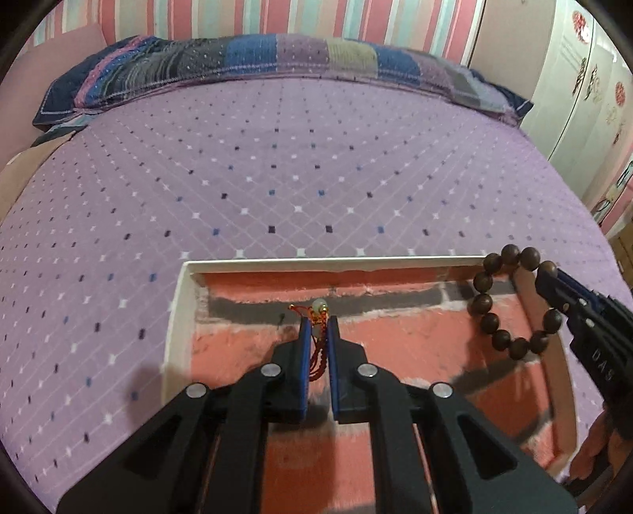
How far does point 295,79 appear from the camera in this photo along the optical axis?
57.7 cm

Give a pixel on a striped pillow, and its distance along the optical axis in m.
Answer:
(257, 63), 0.548 m

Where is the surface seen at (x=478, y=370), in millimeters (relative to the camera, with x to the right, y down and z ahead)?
(134, 93, 156)

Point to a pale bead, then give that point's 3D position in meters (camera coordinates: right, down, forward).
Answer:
(319, 307), at (0.001, 0.027, 0.136)

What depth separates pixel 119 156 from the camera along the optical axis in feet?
0.963

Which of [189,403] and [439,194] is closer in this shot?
[189,403]

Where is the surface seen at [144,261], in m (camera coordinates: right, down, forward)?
(-0.161, 0.002, 0.186)

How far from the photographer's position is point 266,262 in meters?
0.161

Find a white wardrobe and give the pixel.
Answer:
[586, 99]

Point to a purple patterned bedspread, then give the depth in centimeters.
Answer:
(277, 178), 26.5 centimeters

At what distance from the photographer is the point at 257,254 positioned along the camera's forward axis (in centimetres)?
20.4

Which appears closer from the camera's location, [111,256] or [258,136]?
[111,256]

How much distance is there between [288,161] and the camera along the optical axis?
0.943ft

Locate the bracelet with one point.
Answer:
(485, 305)

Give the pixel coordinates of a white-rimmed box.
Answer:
(180, 316)

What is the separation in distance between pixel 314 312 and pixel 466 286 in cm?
16.2

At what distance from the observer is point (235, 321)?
0.537 ft

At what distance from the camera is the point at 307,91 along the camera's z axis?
19.51 inches

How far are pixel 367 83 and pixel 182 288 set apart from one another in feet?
2.605

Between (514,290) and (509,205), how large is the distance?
188mm

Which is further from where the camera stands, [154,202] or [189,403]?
[154,202]

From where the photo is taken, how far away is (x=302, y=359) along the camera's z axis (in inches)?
3.25

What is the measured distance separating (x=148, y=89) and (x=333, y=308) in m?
0.889
